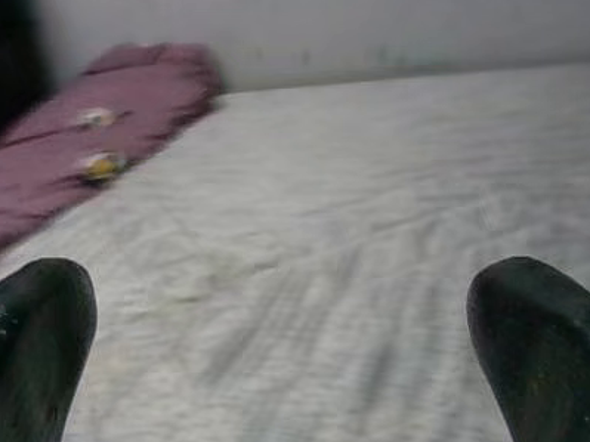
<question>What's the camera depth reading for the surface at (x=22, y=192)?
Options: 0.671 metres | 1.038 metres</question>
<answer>1.038 metres</answer>
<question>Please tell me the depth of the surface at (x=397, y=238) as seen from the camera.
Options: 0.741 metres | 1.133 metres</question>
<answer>0.741 metres</answer>
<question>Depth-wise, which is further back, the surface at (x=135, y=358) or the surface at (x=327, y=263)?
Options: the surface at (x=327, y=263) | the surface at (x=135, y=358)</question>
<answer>the surface at (x=327, y=263)</answer>
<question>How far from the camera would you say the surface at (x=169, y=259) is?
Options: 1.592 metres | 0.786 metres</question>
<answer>0.786 metres</answer>
